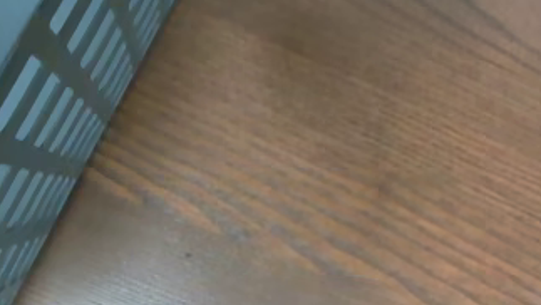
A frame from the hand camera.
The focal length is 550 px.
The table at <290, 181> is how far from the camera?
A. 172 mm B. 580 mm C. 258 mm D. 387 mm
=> D. 387 mm
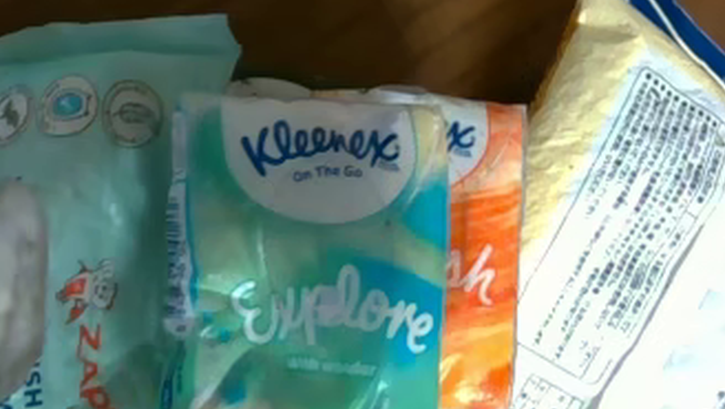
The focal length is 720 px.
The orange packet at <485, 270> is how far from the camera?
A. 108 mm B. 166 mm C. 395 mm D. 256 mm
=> B. 166 mm
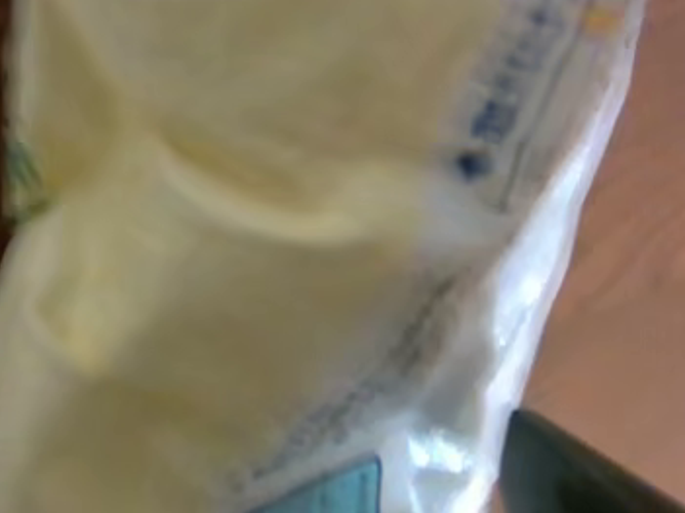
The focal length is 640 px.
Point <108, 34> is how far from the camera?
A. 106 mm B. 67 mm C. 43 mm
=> A. 106 mm
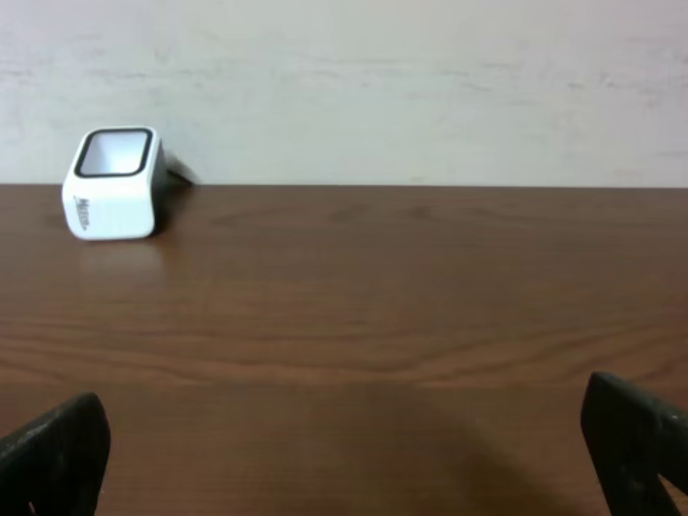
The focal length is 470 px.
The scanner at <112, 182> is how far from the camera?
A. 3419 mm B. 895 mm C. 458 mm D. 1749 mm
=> C. 458 mm
